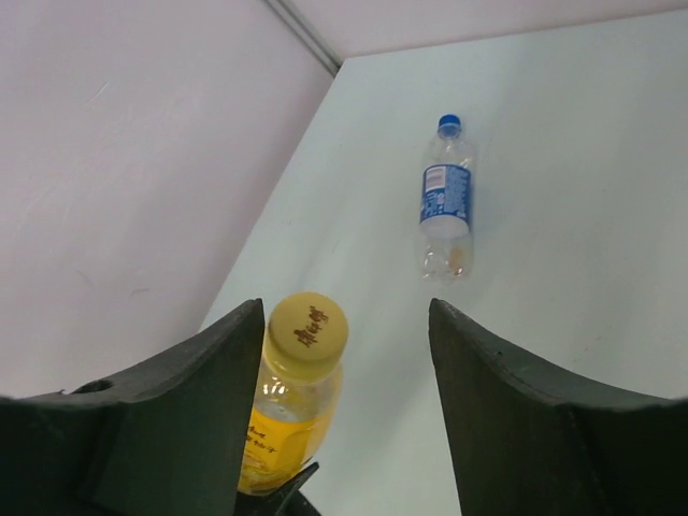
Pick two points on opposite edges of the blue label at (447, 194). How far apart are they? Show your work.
True size ≈ 5.9 cm
Endpoints: (422, 193), (471, 196)
Apparent size = √((471 − 422)² + (196 − 193)²) = 49 px
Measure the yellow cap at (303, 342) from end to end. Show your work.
True size ≈ 3.1 cm
Endpoints: (292, 378), (319, 295)
Apparent size = √((319 − 292)² + (378 − 295)²) = 87 px
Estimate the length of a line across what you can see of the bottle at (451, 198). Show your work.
True size ≈ 6.1 cm
Endpoints: (421, 198), (472, 199)
Apparent size = √((472 − 421)² + (199 − 198)²) = 51 px
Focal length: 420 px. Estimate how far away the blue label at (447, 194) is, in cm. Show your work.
Depth = focal length × true size ÷ apparent size = 420 × 5.9 ÷ 49 = 50.6 cm
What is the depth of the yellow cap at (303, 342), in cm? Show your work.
Depth = focal length × true size ÷ apparent size = 420 × 3.1 ÷ 87 = 15.0 cm
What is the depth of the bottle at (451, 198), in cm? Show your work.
Depth = focal length × true size ÷ apparent size = 420 × 6.1 ÷ 51 = 50.2 cm
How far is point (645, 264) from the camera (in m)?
0.390
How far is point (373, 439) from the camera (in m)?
0.495
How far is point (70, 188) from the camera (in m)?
0.671
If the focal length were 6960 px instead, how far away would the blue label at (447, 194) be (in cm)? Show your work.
Depth = focal length × true size ÷ apparent size = 6960 × 5.9 ÷ 49 = 838.0 cm
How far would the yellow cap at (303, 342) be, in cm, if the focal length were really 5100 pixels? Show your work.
Depth = focal length × true size ÷ apparent size = 5100 × 3.1 ÷ 87 = 181.7 cm
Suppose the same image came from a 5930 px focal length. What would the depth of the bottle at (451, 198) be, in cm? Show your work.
Depth = focal length × true size ÷ apparent size = 5930 × 6.1 ÷ 51 = 709.3 cm
